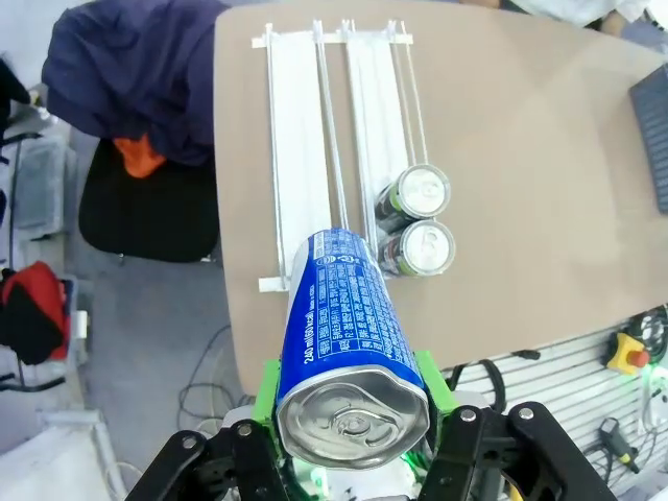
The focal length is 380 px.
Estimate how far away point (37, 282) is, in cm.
106.2
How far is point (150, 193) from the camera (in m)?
0.973
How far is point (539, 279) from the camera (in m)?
0.527
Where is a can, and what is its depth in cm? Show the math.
Location: (419, 251)
Edge pixels: (416, 222), (416, 276)
Span in the image = 276 - 222 = 54 px
Real span ~ 5.2 cm
Distance = focal length * real span / span in the image = 380 * 5.2 / 54 = 36.6 cm
